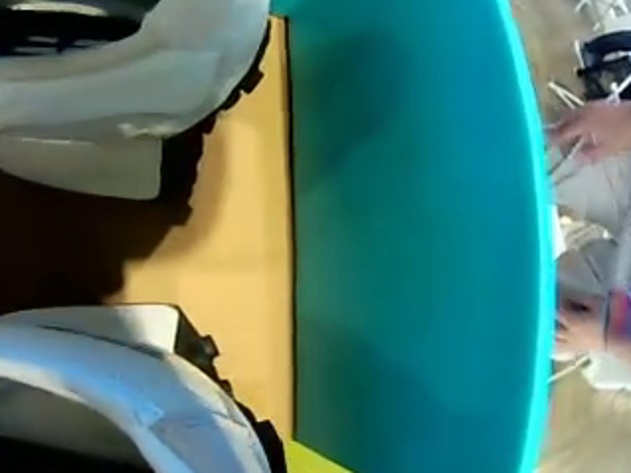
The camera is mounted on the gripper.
Question: How much distance separates the camera from pixel column 471, row 52 in inches?
Answer: 4.6

Question: From where this photo was taken, how far away is pixel column 299, row 414 in inches?
Answer: 7.9

Question: Out of pixel column 321, row 289 and pixel column 535, row 131, which one is the farther away?
Answer: pixel column 321, row 289

